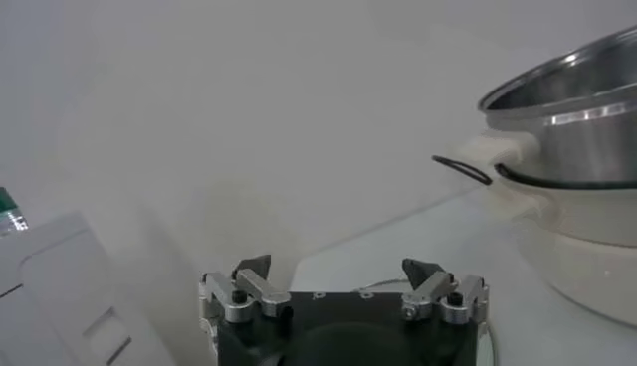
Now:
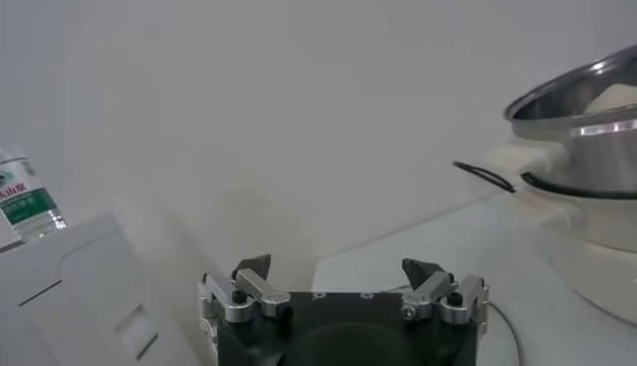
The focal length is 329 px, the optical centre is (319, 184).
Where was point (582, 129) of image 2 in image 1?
[554, 118]
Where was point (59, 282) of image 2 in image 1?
[19, 287]
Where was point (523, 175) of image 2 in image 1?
[497, 167]
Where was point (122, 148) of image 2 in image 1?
[92, 145]
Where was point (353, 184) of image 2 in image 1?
[333, 180]
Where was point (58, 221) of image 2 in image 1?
[18, 222]
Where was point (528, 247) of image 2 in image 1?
[505, 241]
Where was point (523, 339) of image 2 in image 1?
[498, 335]
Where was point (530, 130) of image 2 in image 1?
[502, 121]
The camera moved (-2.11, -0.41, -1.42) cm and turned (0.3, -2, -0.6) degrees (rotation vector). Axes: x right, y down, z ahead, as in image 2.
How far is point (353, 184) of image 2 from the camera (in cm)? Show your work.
Match in image 1: (333, 180)
Lens distortion: small
Corrected for the turn = (333, 180) rotated by (-0.3, 2, 0.6) degrees = (345, 182)
Disparity in x = 345 - 353 = -8 px, too small to triangulate
Depth by eye: about 69.6 cm
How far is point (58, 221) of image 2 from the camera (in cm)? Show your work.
Match in image 1: (18, 222)
Lens distortion: small
Corrected for the turn = (18, 222) rotated by (-0.3, 2, 0.6) degrees = (38, 220)
Disparity in x = 38 - 58 = -20 px
Pixels from centre = 38 - 319 = -281 px
Depth = (focal length * move right - pixels from centre * move ahead) / disparity = (329 * (-2.11) - (-281) * (-1.42)) / (-20) = (-694.19 - 399.02) / (-20) = -1093.21 / (-20) = 54.7 cm
